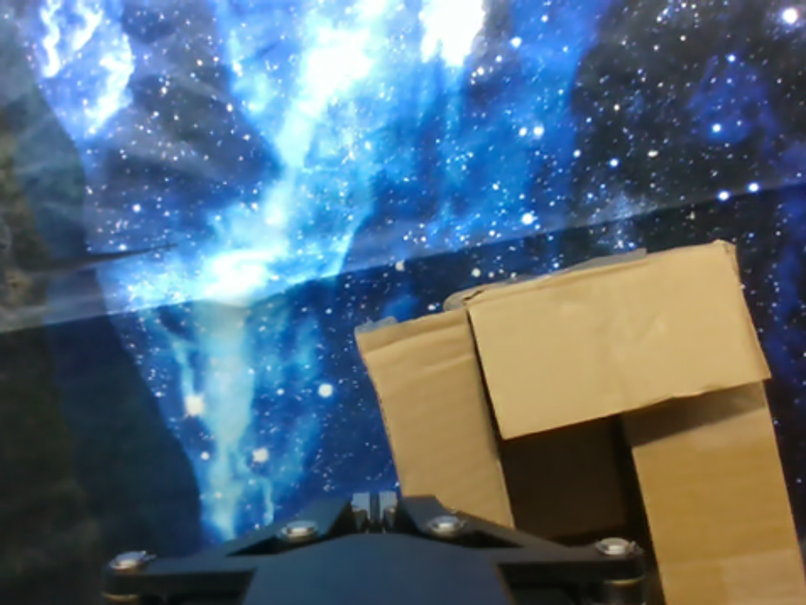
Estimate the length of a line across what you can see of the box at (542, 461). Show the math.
True span ≈ 15.5 cm
Endpoints: (402, 487), (771, 420)
Span in the image = √((771 − 402)² + (487 − 420)²) = 375 px
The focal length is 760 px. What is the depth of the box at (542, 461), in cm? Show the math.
Depth = focal length × true span ÷ span in the image = 760 × 15.5 ÷ 375 = 31.4 cm
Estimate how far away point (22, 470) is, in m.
0.444
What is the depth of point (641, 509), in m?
0.331
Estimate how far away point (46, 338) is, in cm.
44.4
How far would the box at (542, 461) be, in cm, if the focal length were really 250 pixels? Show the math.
Depth = focal length × true span ÷ span in the image = 250 × 15.5 ÷ 375 = 10.3 cm
